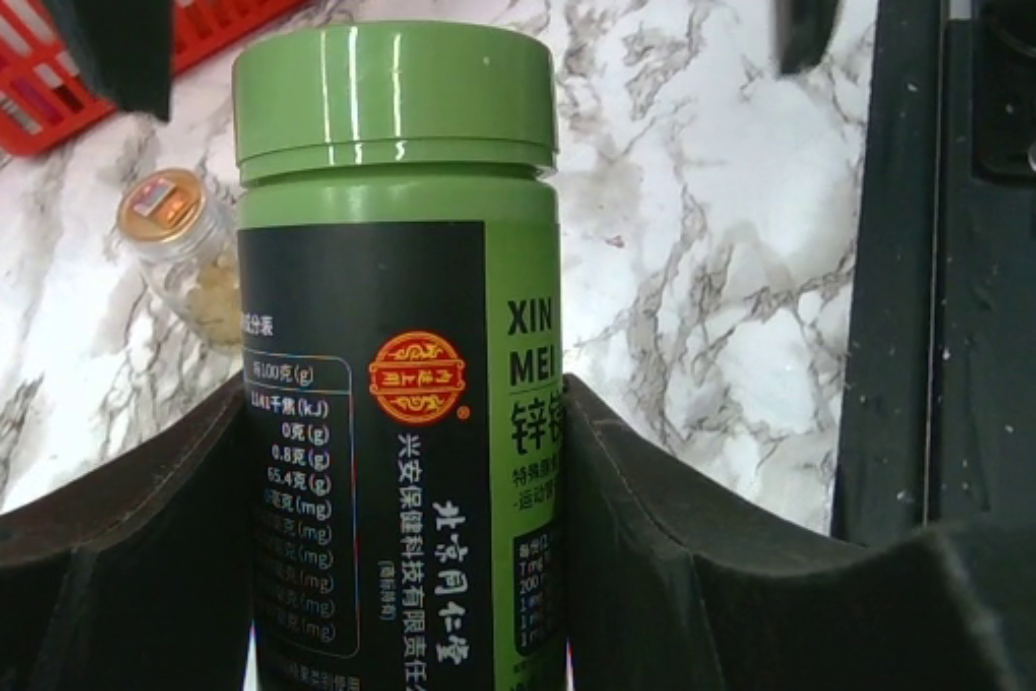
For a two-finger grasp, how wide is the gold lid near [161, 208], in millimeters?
approximately 36 millimeters
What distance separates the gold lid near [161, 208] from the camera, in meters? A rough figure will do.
approximately 0.32 meters
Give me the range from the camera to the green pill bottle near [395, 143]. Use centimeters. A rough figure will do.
approximately 10 centimeters
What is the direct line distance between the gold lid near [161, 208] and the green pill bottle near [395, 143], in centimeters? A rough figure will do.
approximately 25 centimeters
